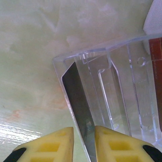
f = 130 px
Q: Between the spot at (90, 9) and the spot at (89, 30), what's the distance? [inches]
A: 0.8 in
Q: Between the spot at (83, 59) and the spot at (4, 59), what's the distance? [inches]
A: 2.8 in
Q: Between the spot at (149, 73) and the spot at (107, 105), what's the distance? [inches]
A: 2.5 in
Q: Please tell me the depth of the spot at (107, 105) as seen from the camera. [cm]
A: 15.0 cm
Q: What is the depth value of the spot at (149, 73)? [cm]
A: 15.3 cm
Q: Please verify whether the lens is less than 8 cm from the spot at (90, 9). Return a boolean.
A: False
